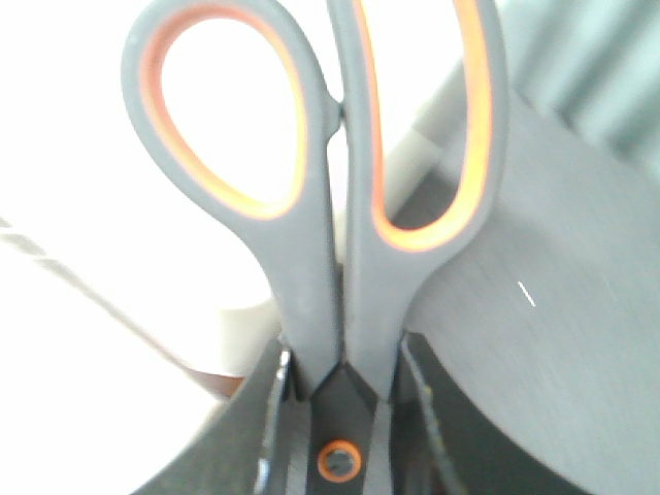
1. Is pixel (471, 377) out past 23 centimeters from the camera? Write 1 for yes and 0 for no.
1
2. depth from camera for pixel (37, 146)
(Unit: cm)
I'd say 20.3 centimeters.
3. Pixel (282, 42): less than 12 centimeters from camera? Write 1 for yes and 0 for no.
1
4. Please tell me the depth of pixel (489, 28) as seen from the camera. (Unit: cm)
Somewhere near 8.9 centimeters.
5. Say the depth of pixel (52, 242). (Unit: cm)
It's about 19.6 centimeters away.
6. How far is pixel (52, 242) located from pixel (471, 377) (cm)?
27.1 centimeters
